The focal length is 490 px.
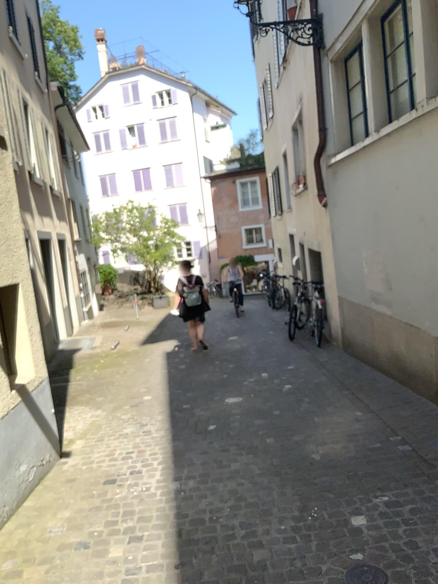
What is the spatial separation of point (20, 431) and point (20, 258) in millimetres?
1312

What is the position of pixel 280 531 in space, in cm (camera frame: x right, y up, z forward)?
(33, -132, 267)

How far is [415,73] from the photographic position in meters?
4.08

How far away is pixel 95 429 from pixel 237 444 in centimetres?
156

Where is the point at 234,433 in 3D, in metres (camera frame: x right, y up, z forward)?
(0.13, -1.24, 4.25)

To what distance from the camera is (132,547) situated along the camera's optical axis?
2.67 meters

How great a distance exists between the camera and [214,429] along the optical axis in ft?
14.5

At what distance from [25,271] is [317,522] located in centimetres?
280

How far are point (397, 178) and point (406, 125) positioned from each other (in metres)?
0.46

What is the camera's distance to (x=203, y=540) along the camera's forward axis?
266 centimetres

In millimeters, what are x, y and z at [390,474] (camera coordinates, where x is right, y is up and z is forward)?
(1104, -1195, 3182)

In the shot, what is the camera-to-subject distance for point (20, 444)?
3438 mm

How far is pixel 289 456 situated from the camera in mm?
3631

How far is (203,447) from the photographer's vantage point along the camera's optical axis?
4004 mm

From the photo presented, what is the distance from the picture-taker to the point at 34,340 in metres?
4.12

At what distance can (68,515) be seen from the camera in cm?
309

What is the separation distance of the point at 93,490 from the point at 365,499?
1819mm
